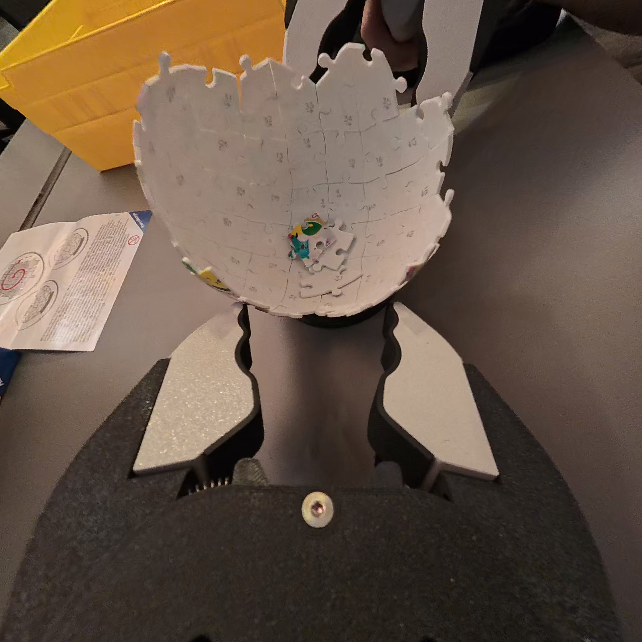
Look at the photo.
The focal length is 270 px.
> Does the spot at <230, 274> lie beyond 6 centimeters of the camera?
Yes.
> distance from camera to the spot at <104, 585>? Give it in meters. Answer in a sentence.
From the lens, the spot at <104, 585> is about 0.040 meters away.
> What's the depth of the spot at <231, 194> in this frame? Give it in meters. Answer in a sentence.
The spot at <231, 194> has a depth from the camera of 0.144 meters.
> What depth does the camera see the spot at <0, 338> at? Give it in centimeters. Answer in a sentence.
The spot at <0, 338> lies at roughly 24.0 centimeters from the camera.
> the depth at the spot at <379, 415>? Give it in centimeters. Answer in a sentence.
Seen from the camera, the spot at <379, 415> lies at a depth of 7.3 centimeters.
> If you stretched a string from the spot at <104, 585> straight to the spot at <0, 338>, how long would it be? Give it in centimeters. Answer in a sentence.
In the real scene, the spot at <104, 585> and the spot at <0, 338> are separated by 32.3 centimeters, point to point.
